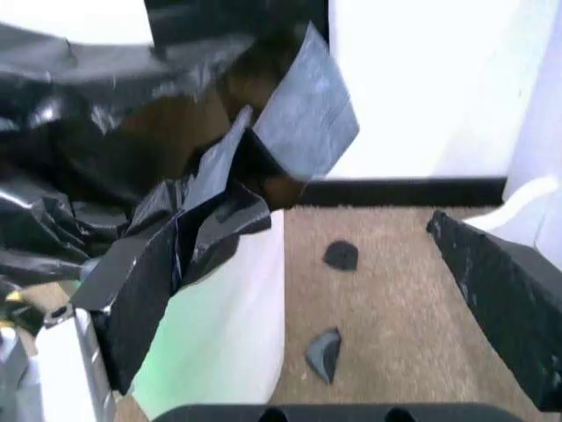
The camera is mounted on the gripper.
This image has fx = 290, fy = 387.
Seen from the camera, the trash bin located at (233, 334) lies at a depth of 25.9 centimeters.
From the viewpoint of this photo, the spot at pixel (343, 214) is 60.6 centimeters away.
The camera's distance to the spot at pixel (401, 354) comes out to 39.6 centimeters.
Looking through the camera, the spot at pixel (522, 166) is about 50.0 centimeters away.
